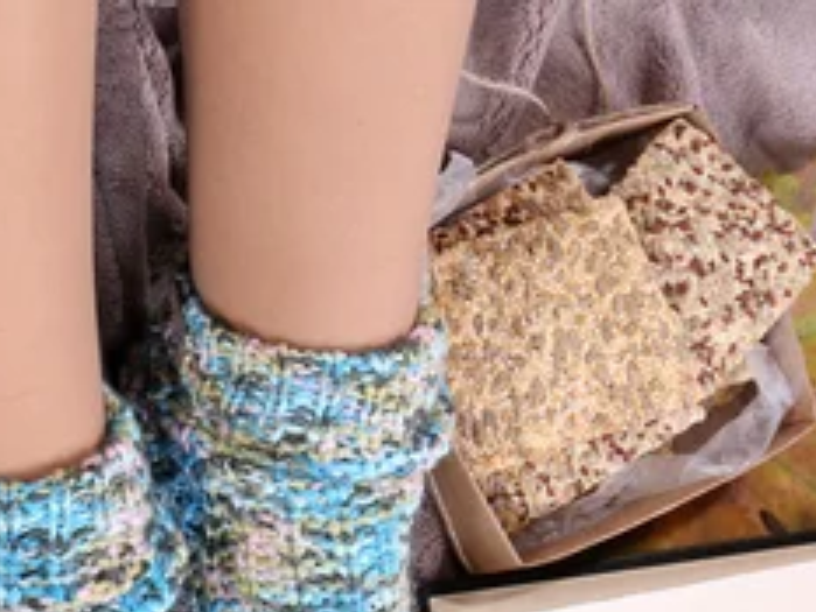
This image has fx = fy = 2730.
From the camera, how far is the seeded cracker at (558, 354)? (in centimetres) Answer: 90.8cm or so.
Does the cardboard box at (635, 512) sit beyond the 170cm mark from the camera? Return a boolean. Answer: false
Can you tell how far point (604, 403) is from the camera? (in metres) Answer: 0.914m from the camera.
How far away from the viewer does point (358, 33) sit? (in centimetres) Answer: Estimated at 73.2cm.
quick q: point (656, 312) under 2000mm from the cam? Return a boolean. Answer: true
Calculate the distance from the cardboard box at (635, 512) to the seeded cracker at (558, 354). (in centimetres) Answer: Best guess: 6.4cm.
